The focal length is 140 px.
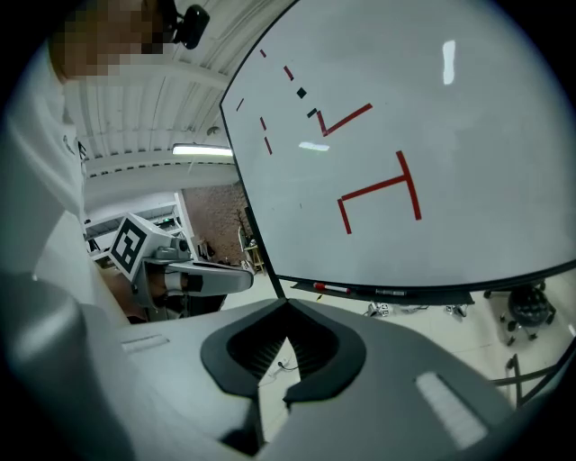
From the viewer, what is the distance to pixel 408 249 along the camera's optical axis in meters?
0.210

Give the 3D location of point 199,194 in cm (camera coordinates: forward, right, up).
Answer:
(477.5, -361.4, 140.1)

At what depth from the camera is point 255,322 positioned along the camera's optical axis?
0.067 meters

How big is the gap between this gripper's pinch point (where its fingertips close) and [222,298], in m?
0.122

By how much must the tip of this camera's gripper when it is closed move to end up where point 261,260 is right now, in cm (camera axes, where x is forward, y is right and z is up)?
(303.0, -66.3, -67.4)

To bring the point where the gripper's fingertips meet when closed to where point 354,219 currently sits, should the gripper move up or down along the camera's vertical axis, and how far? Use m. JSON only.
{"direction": "up", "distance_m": 0.076}

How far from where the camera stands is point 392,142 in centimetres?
17.8

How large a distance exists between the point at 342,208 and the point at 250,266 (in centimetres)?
324.5

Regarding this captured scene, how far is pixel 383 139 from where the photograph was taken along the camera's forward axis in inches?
7.30

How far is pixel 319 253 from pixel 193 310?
0.312 m

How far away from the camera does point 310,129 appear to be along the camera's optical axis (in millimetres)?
272

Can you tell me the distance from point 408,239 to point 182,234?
8.707 feet

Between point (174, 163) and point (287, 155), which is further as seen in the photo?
point (174, 163)

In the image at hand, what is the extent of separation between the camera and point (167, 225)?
7.234 ft

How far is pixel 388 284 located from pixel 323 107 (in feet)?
1.365

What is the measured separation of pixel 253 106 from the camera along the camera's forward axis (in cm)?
36.7

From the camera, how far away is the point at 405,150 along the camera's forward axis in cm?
16.8

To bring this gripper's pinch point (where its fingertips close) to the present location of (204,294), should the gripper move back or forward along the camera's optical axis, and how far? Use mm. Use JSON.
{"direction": "forward", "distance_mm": 26}

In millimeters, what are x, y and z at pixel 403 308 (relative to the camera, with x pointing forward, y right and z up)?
(911, 1026, -708)

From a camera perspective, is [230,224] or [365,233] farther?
[230,224]

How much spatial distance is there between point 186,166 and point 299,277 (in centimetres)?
346.7

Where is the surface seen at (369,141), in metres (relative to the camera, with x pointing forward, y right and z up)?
(0.204, 0.147, 0.163)

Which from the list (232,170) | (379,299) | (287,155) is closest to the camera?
(379,299)

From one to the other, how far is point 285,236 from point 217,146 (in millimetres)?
2340

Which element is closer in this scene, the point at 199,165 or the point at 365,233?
the point at 365,233

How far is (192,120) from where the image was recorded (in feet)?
4.824

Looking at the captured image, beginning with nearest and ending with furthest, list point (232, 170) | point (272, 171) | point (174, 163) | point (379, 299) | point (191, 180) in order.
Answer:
point (379, 299) → point (272, 171) → point (174, 163) → point (191, 180) → point (232, 170)
